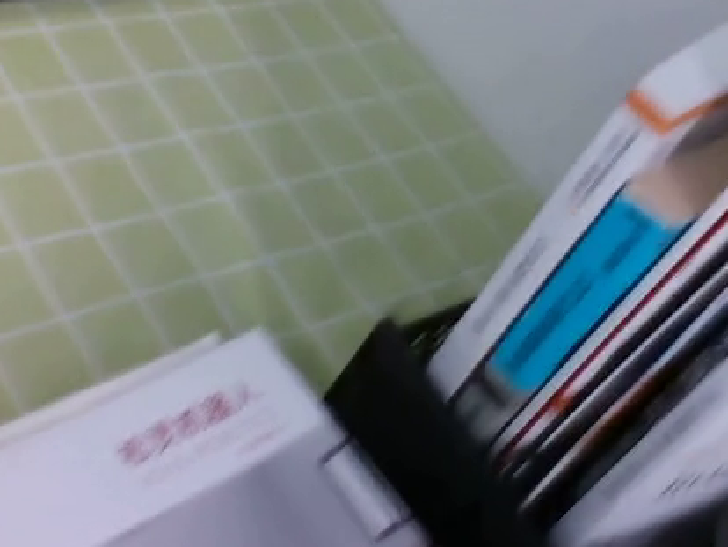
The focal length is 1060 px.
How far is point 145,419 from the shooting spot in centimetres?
43.2

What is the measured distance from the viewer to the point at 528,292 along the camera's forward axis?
408 mm

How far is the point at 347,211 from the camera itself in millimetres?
665

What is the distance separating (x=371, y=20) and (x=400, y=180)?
16.0 cm

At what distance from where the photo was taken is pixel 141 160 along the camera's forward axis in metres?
0.630

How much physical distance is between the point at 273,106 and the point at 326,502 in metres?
0.338

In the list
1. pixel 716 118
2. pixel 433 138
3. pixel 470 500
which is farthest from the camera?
pixel 433 138

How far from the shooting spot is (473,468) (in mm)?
429

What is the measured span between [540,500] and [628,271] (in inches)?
5.35

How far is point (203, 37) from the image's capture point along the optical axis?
2.346 feet

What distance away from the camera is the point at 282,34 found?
747mm

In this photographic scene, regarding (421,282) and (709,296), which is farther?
(421,282)

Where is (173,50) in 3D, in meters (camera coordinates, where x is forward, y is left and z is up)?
(0.698, 0.125, 0.146)

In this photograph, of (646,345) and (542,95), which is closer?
(646,345)

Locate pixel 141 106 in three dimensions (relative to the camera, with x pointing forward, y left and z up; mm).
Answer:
(656, 137, 103)

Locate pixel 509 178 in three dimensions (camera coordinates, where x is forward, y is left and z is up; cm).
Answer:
(73.8, -10.1, 6.6)

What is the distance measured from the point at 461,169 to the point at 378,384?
0.962 ft

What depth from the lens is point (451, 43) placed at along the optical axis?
0.764 m

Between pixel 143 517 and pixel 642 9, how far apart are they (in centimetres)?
41.9

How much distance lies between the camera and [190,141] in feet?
2.143

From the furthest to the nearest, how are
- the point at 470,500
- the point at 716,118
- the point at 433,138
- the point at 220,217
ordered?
1. the point at 433,138
2. the point at 220,217
3. the point at 470,500
4. the point at 716,118

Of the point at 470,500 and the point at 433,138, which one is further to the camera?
the point at 433,138

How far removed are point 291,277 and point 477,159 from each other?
0.192m
